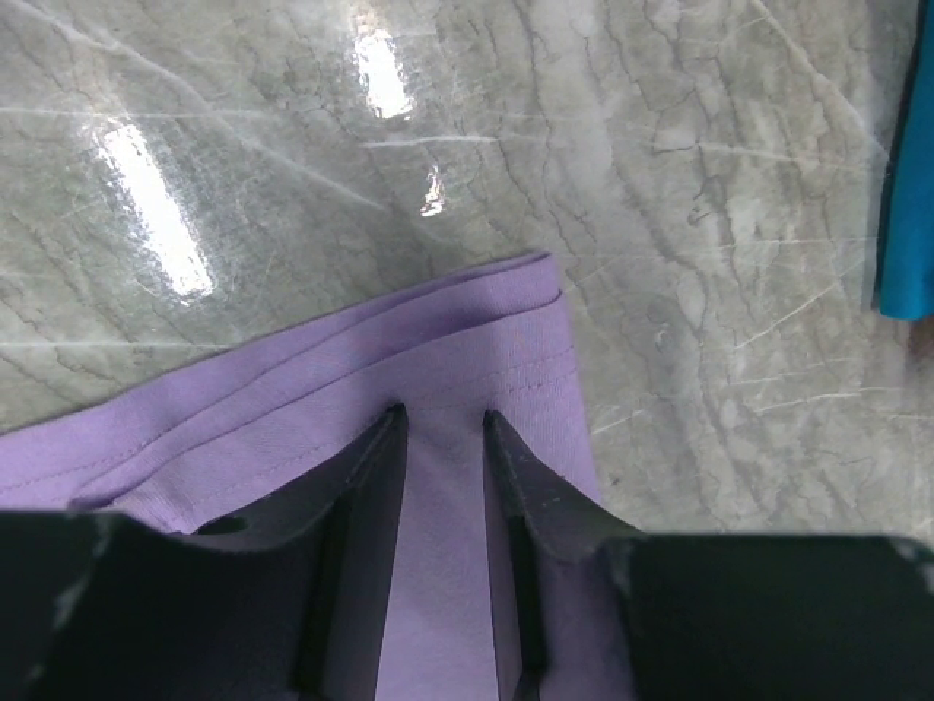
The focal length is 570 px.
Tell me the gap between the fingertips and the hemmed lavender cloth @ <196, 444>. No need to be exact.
approximately 6 cm

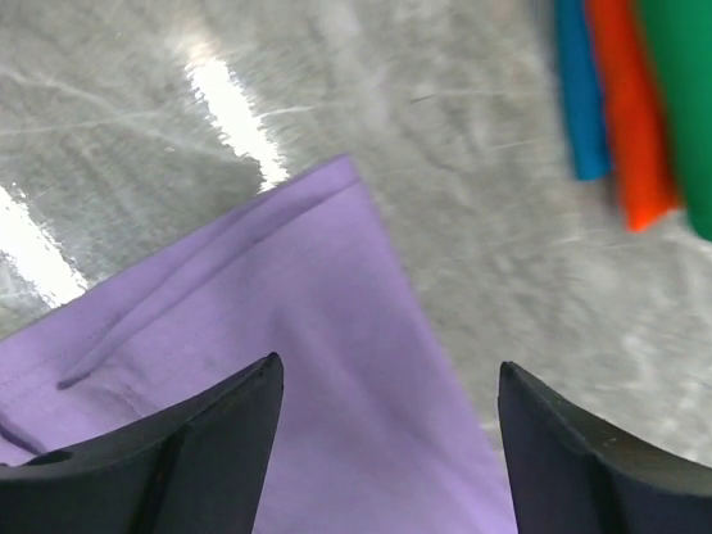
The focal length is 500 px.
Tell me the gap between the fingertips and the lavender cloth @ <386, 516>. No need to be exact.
approximately 12 cm

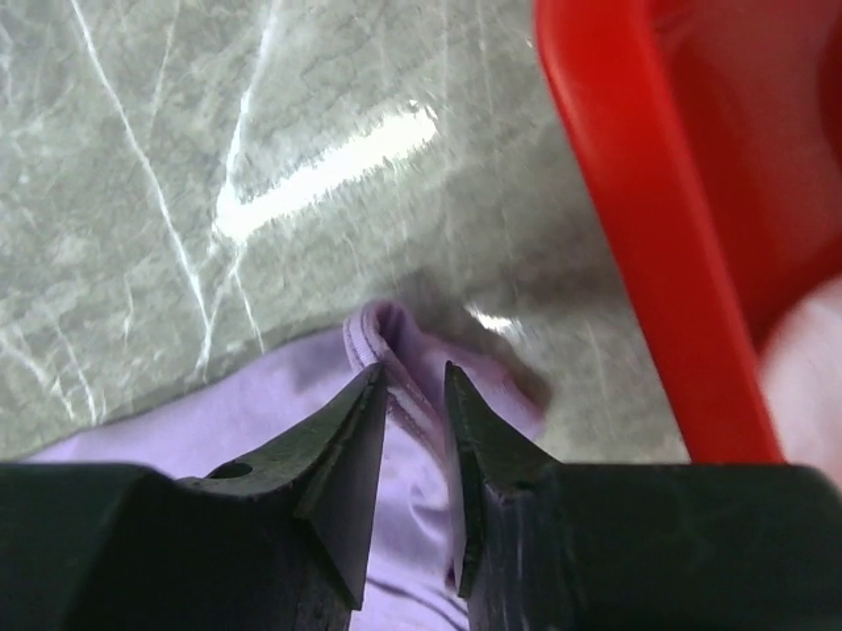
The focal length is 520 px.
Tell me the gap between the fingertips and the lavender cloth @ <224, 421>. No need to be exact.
approximately 10 cm

